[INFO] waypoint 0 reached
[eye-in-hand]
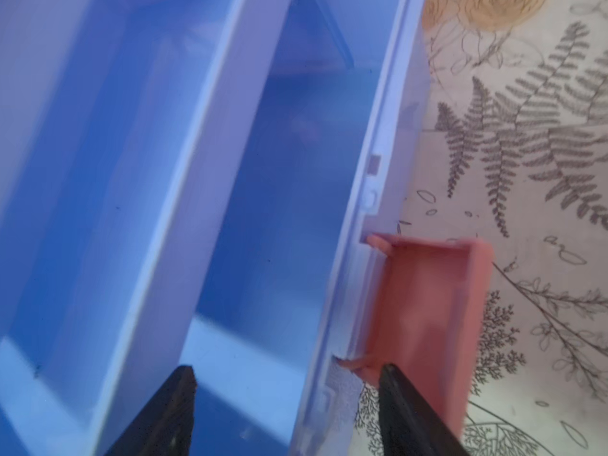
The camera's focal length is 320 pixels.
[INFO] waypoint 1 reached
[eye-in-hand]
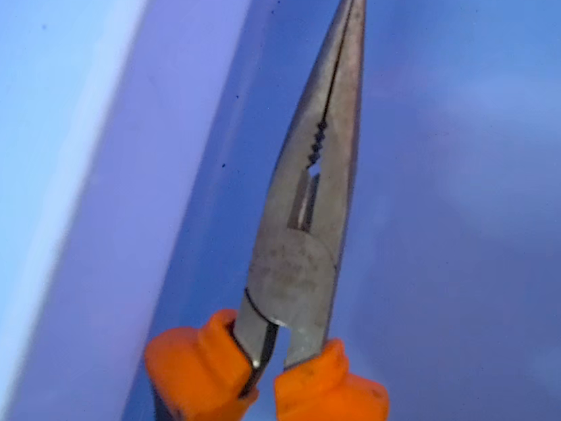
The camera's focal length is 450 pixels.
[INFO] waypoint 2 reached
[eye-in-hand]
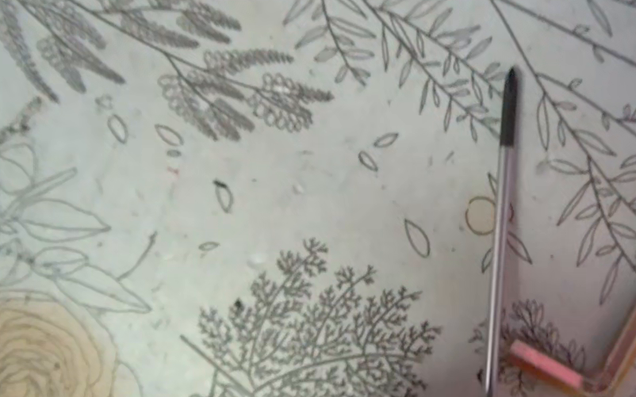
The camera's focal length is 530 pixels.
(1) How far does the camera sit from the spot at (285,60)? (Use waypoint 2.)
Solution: 11.5 cm
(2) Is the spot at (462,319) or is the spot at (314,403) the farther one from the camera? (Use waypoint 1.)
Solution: The spot at (462,319)
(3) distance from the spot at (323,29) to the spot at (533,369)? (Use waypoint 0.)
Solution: 17.2 cm
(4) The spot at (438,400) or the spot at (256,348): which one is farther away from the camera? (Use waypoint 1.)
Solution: The spot at (438,400)
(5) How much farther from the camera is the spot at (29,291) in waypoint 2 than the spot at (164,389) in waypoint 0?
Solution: 4.8 cm
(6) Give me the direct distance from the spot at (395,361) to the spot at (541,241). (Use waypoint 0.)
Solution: 8.9 cm
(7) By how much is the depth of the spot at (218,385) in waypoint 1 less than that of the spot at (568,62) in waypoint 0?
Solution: 6.3 cm
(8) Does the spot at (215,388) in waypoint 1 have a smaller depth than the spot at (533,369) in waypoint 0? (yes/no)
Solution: Yes
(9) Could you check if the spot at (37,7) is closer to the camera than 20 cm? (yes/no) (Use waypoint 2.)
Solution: Yes
